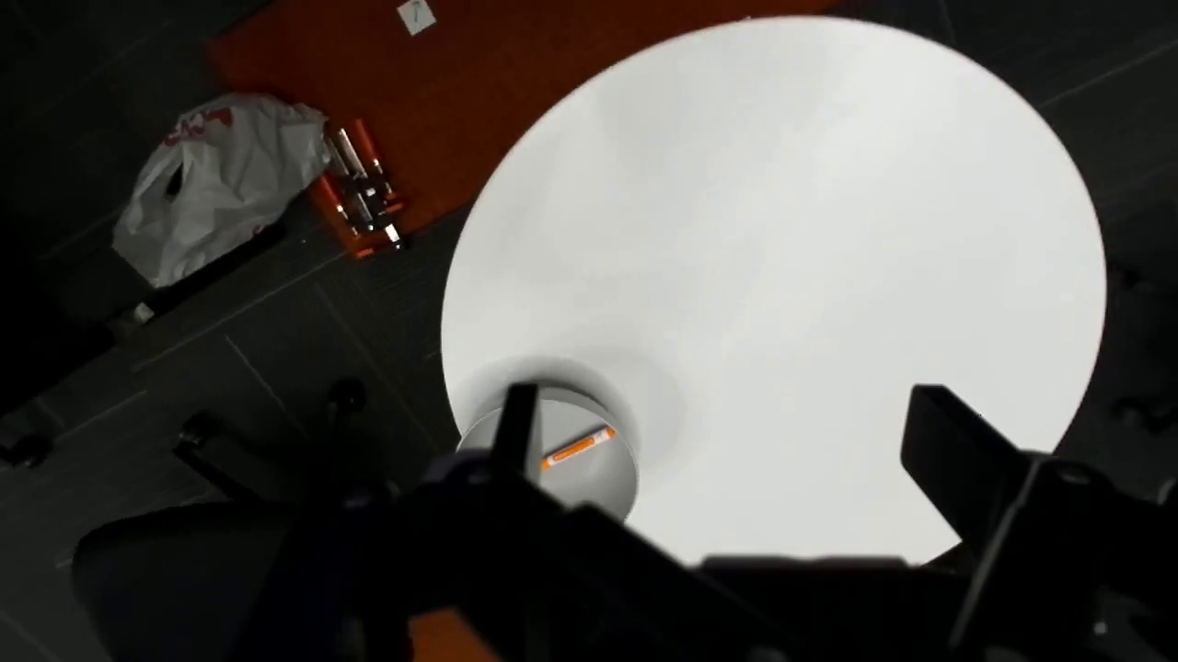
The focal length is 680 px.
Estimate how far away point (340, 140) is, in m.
1.355
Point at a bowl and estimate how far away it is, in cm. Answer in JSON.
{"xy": [598, 487], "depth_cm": 65.8}
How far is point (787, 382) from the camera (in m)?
0.642
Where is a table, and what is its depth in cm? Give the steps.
Location: (782, 211)
Edges: (444, 291), (1105, 288)
Size in the image = sqrt((1105 - 444)^2 + (291 - 288)^2) = 661 px
Real size ≈ 59.2 cm
Depth = focal length * real size / size in the image = 680 * 59.2 / 661 = 60.9 cm
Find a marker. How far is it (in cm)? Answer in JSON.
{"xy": [579, 447], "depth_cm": 63.8}
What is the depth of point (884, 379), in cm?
64.0
